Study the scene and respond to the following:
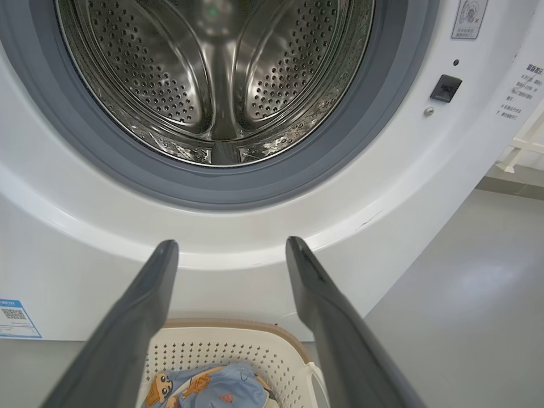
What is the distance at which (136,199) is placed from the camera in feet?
0.87

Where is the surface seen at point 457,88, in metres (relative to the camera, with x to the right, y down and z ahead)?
(0.149, -0.094, 0.235)

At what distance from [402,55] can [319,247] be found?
184mm

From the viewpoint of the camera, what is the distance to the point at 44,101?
0.18 m

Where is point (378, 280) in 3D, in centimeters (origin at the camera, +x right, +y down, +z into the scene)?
(12.6, 9.1, 35.1)

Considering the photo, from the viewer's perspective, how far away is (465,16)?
0.676ft

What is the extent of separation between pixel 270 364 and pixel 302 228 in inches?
7.78

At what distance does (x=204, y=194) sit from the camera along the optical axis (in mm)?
277

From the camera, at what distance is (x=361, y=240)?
0.985 feet

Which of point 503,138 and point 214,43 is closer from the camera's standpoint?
point 503,138

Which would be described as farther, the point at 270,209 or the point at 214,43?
the point at 214,43

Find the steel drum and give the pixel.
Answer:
[218, 79]

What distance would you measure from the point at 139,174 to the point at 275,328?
241mm

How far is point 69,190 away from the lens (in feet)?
0.79

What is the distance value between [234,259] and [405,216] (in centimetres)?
17.7

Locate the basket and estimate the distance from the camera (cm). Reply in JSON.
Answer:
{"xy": [229, 345], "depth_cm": 35.5}

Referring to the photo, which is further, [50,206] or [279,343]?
[279,343]

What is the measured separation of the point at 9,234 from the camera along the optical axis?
23.9 centimetres

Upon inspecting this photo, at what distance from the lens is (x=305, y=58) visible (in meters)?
0.45
